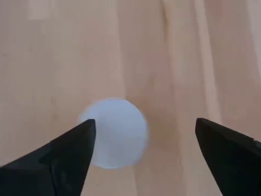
Point x=58, y=32 vs the cap at x=113, y=132, which is nearer the lens?
=> the cap at x=113, y=132
Point x=53, y=148 vs point x=120, y=53, which is nearer the lens?
=> point x=53, y=148
distance from camera to point x=62, y=10, in cm?
=> about 19.2 centimetres
What's the z-distance of point x=108, y=20 from the camera, in cm?
=> about 19.1 centimetres
Is point x=93, y=82 more distant from the camera than 8 centimetres?
=> yes
